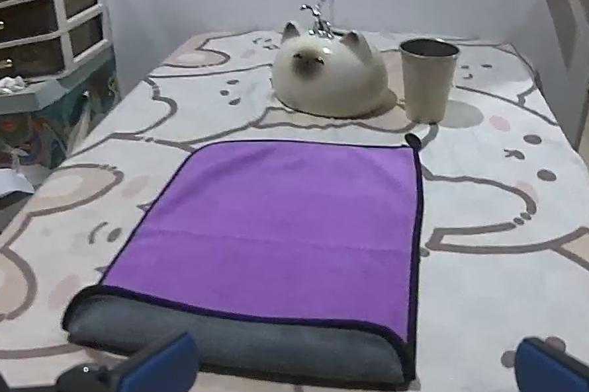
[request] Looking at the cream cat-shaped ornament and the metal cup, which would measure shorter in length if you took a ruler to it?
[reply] The metal cup.
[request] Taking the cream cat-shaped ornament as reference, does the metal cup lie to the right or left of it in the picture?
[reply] Right.
